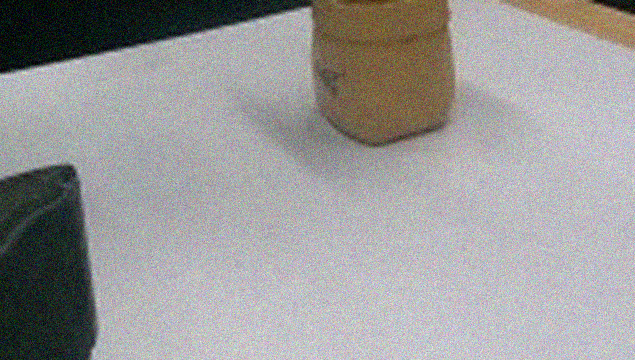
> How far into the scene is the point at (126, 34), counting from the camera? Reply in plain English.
About 1150 millimetres.
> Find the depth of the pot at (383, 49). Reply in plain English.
That's 396 millimetres.
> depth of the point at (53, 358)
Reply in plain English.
Estimated at 86 millimetres.
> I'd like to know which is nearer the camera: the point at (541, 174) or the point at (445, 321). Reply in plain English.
The point at (445, 321) is nearer the lens.
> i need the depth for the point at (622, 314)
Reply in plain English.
The point at (622, 314) sits about 288 millimetres away.
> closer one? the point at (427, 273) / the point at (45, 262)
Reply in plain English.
Closer: the point at (45, 262)
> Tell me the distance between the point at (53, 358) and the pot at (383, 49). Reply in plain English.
About 327 millimetres apart.
